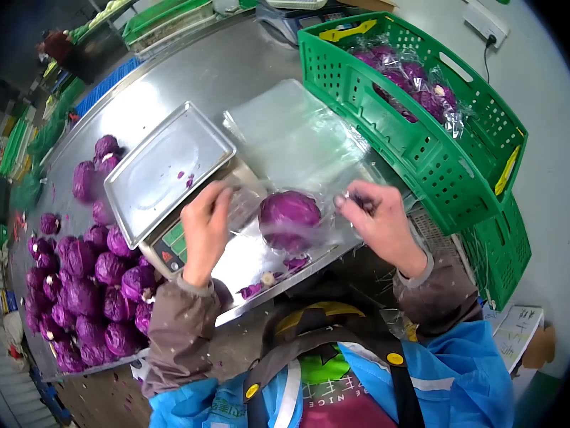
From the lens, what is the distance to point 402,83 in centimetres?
45.9

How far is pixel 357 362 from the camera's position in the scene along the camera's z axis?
0.208m

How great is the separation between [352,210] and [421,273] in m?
0.115

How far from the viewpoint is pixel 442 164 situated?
13.24 inches

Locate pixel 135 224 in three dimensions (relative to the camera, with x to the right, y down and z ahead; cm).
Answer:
(-34.9, 2.3, 42.5)

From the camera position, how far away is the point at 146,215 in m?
0.430

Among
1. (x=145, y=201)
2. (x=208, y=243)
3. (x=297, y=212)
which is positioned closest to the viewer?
(x=208, y=243)

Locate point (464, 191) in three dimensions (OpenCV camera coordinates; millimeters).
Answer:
(350, -45, 315)

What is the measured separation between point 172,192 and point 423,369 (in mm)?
552

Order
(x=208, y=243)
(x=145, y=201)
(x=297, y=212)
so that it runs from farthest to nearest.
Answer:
(x=145, y=201) → (x=297, y=212) → (x=208, y=243)

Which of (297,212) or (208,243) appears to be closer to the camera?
(208,243)

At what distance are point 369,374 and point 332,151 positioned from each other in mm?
502

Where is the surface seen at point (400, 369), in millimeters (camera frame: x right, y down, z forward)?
(143, 181, 183)

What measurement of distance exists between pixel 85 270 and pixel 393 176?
87.8 cm

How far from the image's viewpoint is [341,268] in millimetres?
1187

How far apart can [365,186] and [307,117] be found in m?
0.440

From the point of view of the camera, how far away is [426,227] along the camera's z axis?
89.2 centimetres

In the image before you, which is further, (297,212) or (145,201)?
(145,201)

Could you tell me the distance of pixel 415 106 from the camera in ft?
1.037

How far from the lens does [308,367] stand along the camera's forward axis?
0.232 meters

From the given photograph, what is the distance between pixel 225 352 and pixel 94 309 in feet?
3.228

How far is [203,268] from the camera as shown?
24.8 cm

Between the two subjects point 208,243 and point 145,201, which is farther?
point 145,201
